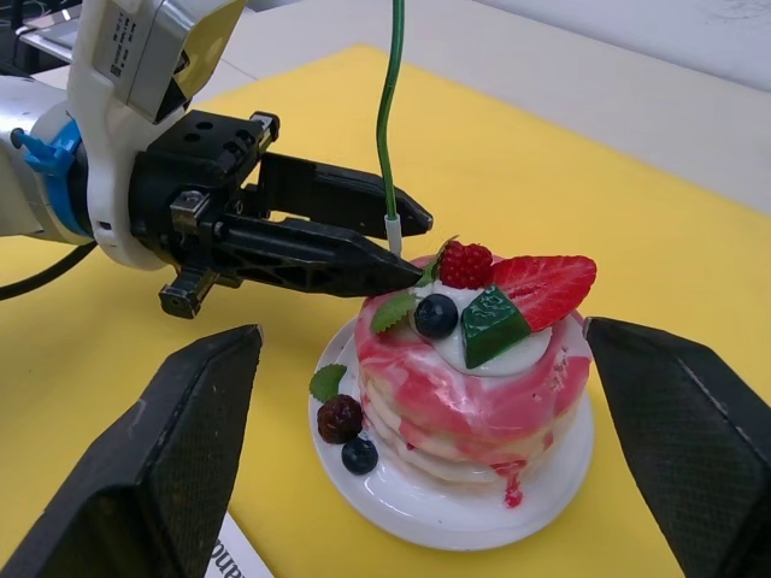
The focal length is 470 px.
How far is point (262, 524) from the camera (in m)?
0.191
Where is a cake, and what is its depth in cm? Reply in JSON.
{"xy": [472, 361], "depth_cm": 15.6}
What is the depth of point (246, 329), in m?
0.096
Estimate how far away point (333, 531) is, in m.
0.192
